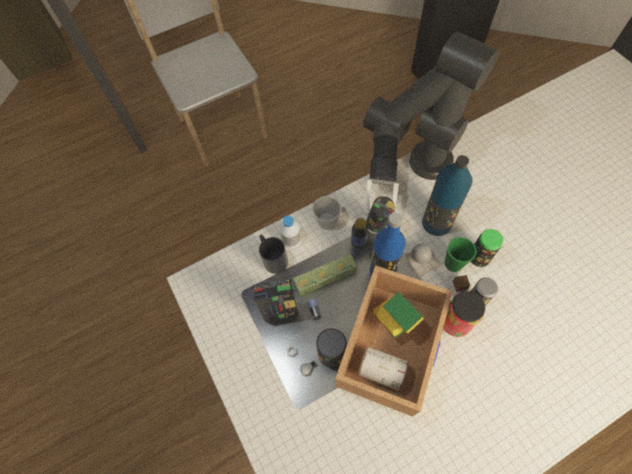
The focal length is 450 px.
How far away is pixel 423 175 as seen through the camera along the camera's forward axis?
4.613 ft

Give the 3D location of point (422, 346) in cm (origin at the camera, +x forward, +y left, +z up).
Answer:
(118.5, -27.7, -28.5)

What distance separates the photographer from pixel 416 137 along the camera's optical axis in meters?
2.641

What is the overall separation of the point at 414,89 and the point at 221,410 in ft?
5.108

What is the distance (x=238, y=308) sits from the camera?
1.255 m

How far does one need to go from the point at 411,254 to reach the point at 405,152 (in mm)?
1451

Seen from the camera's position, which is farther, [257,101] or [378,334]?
[257,101]

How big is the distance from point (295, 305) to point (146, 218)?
1.592m

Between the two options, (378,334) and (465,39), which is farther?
(378,334)

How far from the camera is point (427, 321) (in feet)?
3.986

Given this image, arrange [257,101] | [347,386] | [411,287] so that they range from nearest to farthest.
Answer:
1. [347,386]
2. [411,287]
3. [257,101]

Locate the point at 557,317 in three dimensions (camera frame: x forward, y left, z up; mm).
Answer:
(1211, -643, -214)

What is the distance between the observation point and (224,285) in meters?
1.288

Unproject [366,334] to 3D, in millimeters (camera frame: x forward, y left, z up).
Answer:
(1205, -135, -259)

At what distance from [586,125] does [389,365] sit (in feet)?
3.485

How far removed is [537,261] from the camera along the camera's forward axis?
50.57 inches

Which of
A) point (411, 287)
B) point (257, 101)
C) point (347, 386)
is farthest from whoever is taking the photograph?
point (257, 101)

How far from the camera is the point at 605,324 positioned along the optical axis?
3.930 ft

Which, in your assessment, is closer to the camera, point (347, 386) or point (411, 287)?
point (347, 386)

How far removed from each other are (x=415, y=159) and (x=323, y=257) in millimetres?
429

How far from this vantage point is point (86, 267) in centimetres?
234.5

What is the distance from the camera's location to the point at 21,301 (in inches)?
89.51

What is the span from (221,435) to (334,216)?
3.882 ft
